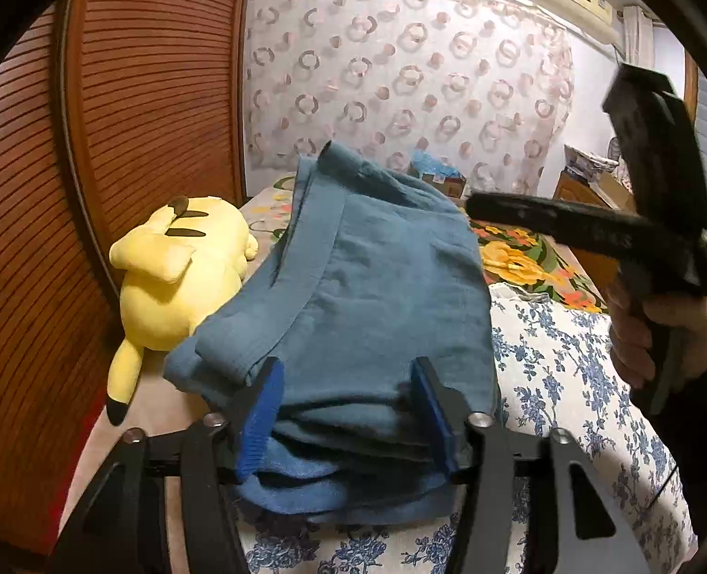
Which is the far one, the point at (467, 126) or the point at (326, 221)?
the point at (467, 126)

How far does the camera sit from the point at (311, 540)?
13.4 cm

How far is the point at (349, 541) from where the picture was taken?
13.6 cm

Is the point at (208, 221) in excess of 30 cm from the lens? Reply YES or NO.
YES

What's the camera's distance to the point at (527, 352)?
27.8 cm

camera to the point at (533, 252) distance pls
103.2 cm

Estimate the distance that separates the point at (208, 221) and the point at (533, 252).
115.3 cm

